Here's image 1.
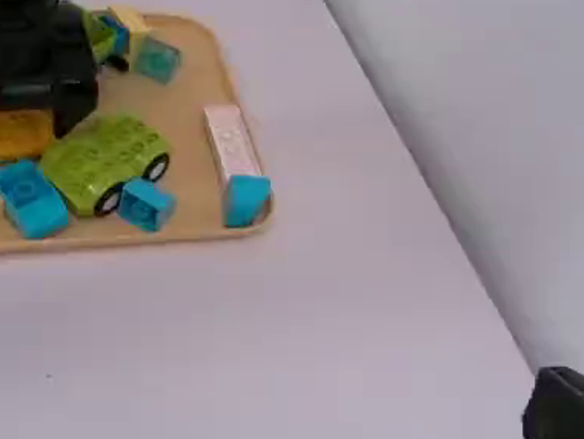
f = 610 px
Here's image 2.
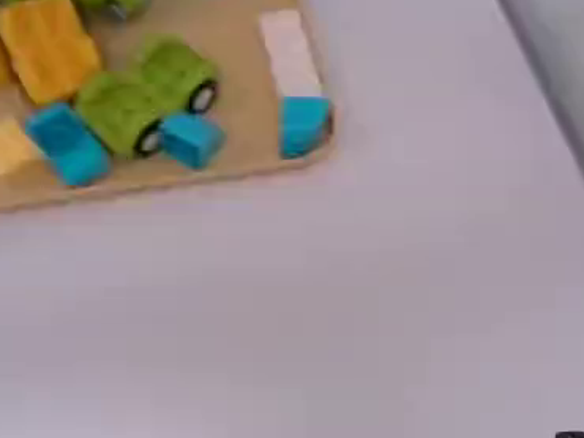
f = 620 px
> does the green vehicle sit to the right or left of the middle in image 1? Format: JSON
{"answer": "left"}
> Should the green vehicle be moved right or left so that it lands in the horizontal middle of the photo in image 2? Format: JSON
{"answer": "right"}
